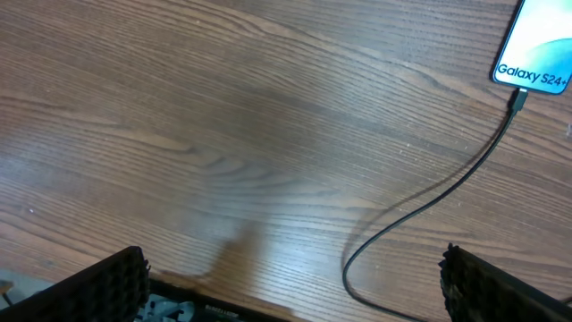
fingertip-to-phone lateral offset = 26 centimetres to the right
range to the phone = 30 centimetres
